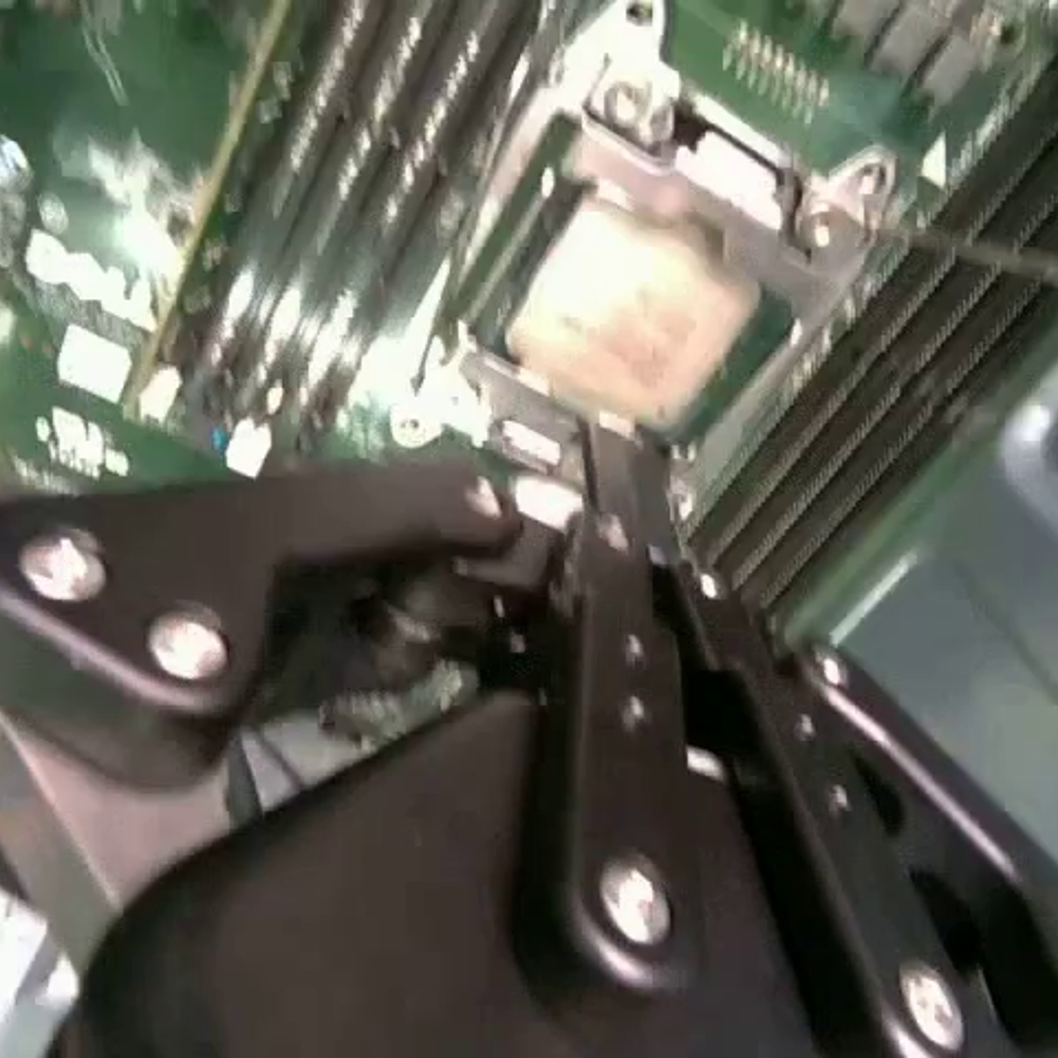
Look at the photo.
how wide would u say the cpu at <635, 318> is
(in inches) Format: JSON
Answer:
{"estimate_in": 1.7}
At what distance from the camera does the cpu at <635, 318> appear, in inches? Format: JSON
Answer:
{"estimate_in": 7.0}
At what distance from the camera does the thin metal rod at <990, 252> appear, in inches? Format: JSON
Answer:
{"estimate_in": 7.1}
